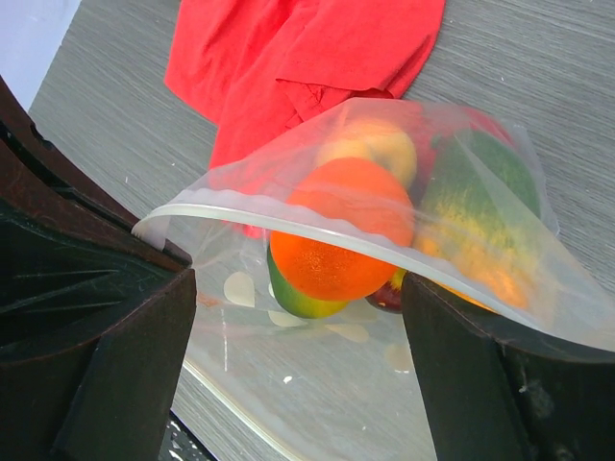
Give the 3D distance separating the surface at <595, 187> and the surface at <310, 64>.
24.7cm
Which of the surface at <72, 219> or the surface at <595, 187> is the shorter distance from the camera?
the surface at <72, 219>
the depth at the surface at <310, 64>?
33.5cm
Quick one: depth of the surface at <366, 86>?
32.8cm
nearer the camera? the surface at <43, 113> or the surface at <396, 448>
the surface at <396, 448>
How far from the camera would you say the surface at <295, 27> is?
34.4cm
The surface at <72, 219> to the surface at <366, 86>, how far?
27.8cm
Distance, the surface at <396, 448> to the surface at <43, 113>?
58.8cm
